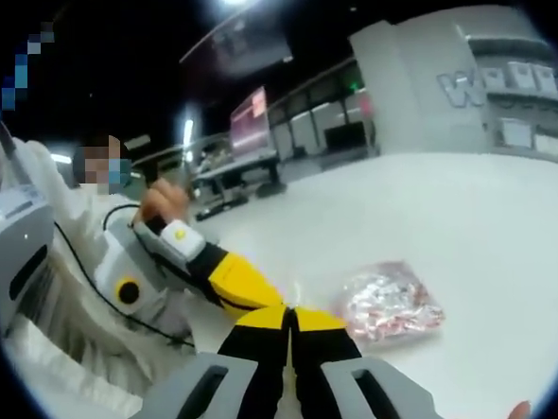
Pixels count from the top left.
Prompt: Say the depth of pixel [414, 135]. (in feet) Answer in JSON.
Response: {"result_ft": 7.0}

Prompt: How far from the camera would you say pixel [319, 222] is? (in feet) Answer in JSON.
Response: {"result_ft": 1.0}

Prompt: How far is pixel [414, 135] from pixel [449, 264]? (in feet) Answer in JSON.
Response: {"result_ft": 9.3}

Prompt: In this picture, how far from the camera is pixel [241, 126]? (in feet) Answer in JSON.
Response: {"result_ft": 2.7}

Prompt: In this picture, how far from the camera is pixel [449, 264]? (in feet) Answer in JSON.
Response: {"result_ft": 0.4}

